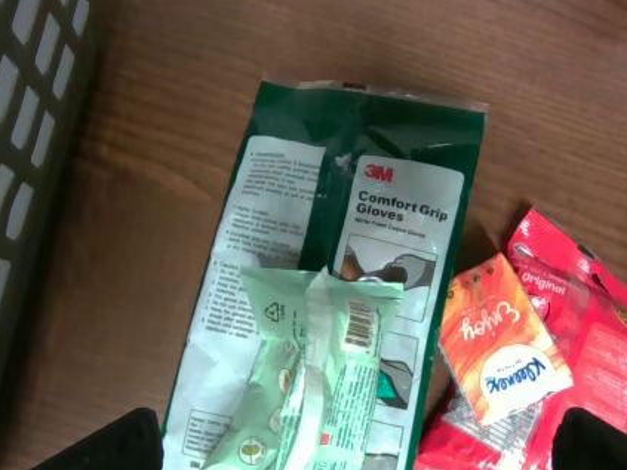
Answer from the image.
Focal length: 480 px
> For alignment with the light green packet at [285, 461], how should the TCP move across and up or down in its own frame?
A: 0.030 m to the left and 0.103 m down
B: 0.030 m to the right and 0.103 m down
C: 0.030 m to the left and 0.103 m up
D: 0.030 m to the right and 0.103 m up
A
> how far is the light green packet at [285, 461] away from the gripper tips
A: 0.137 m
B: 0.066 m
A
